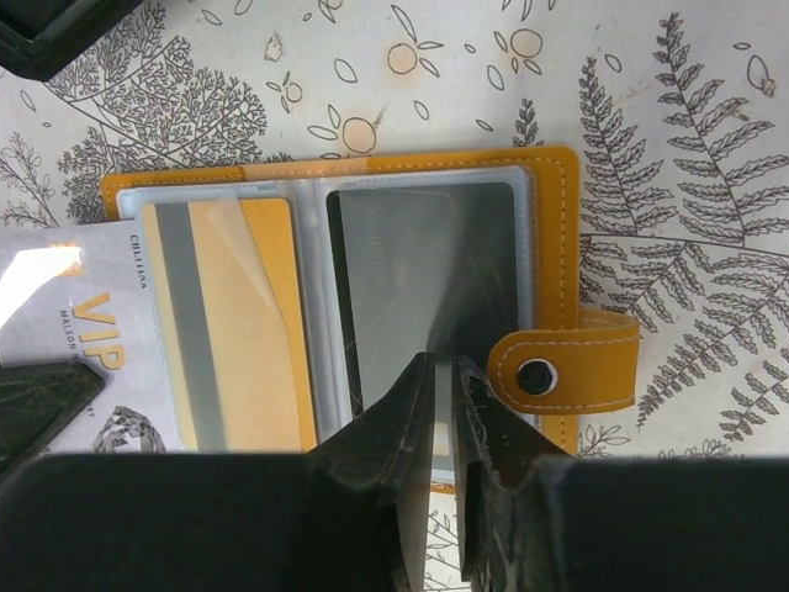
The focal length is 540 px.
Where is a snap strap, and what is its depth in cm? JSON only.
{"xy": [565, 363], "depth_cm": 13.3}
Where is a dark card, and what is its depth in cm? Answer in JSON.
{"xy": [412, 278], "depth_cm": 15.4}
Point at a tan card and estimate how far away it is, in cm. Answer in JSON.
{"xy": [226, 321], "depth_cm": 17.3}
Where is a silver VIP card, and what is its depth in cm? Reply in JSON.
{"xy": [53, 308], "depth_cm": 18.4}
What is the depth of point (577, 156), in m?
0.135
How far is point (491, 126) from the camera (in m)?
0.141
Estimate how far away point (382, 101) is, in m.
0.149
